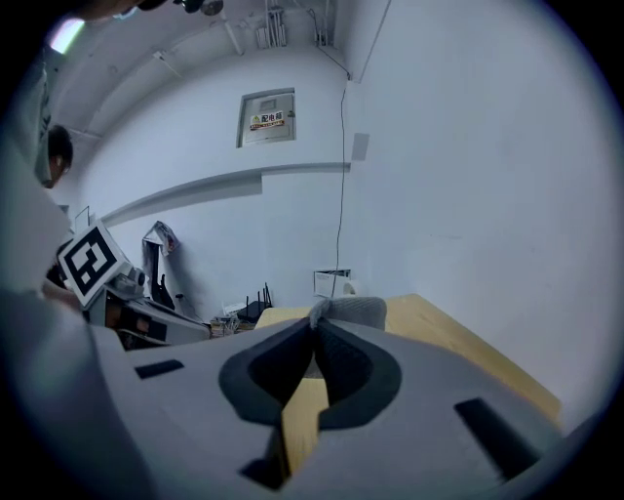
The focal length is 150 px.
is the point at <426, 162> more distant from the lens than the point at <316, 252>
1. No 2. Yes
1. No

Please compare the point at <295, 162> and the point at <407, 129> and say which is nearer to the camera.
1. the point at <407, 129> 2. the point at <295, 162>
1. the point at <407, 129>

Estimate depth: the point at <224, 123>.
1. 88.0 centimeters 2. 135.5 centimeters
1. 88.0 centimeters

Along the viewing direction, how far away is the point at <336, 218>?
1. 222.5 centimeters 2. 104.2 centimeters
2. 104.2 centimeters

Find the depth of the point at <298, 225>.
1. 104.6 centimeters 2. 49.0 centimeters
1. 104.6 centimeters

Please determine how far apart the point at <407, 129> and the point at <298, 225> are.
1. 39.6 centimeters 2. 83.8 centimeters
2. 83.8 centimeters

